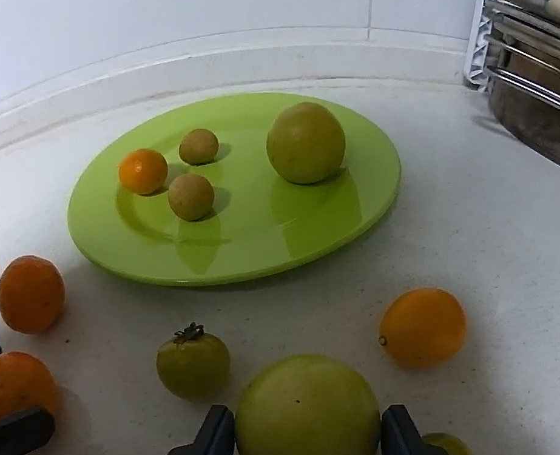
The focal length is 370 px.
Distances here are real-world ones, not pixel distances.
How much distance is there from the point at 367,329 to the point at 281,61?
342 mm

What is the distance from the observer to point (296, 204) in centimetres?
22.5

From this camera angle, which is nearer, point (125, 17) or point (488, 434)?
point (488, 434)

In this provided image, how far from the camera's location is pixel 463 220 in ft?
0.72

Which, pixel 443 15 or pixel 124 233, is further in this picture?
pixel 443 15

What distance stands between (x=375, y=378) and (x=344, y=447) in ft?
0.19

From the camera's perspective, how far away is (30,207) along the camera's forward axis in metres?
0.27

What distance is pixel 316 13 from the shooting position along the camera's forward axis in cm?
38.1

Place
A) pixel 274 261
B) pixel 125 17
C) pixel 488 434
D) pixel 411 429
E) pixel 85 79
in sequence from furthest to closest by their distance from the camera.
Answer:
pixel 85 79, pixel 125 17, pixel 274 261, pixel 488 434, pixel 411 429

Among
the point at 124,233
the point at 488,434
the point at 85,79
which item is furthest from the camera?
the point at 85,79

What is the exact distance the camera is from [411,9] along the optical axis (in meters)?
0.38

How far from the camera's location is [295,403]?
0.10 m

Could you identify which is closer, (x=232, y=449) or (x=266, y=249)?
(x=232, y=449)

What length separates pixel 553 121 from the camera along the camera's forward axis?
26.5 cm

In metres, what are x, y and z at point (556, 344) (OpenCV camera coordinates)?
(0.143, 0.053, 0.148)

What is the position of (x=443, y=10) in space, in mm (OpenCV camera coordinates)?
(187, -279, 372)

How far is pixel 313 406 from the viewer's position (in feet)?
0.31

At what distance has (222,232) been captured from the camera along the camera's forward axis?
0.696ft

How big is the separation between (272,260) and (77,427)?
121mm

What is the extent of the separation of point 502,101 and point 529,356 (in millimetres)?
284

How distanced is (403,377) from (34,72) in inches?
20.06

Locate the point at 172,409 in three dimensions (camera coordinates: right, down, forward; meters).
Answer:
(-0.047, 0.074, 0.139)

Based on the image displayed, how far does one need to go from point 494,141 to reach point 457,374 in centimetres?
25.3
